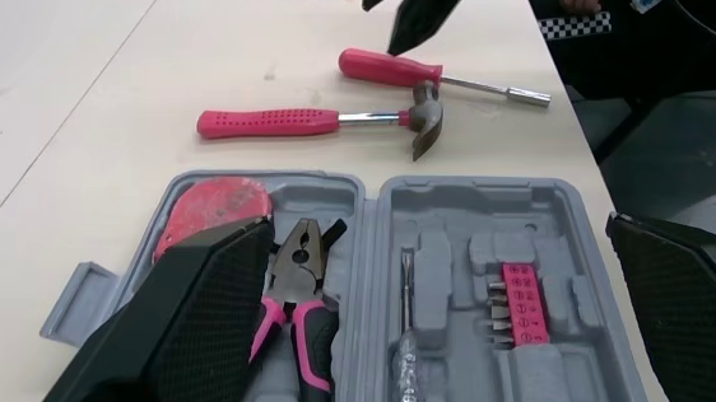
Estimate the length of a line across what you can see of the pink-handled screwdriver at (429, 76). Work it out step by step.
Actual size ≈ 16.5 cm
Opposite edges: (338, 60), (550, 99)
Size in the image = √((550 − 338)² + (99 − 60)²) = 216 px
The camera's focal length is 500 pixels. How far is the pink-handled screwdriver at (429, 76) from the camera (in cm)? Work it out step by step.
Depth = focal length × actual size / size in the image = 500 × 16.5 / 216 = 38.2 cm
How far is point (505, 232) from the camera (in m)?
0.279
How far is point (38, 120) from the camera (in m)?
0.374
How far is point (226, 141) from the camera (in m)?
0.350
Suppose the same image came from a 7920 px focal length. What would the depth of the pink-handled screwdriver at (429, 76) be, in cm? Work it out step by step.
Depth = focal length × actual size / size in the image = 7920 × 16.5 / 216 = 605.0 cm
